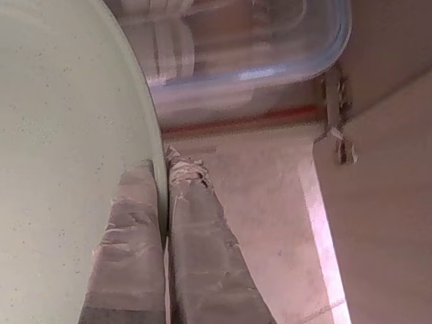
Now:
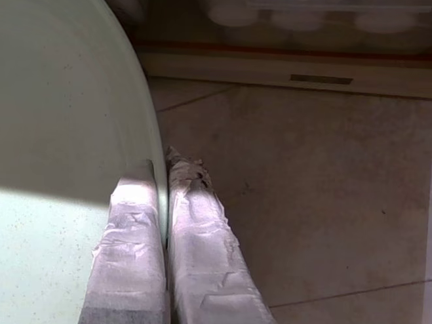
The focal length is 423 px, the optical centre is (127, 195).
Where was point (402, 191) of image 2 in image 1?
[289, 229]
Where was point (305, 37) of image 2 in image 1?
[167, 119]
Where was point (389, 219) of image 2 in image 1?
[286, 257]
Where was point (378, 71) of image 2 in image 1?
[236, 137]
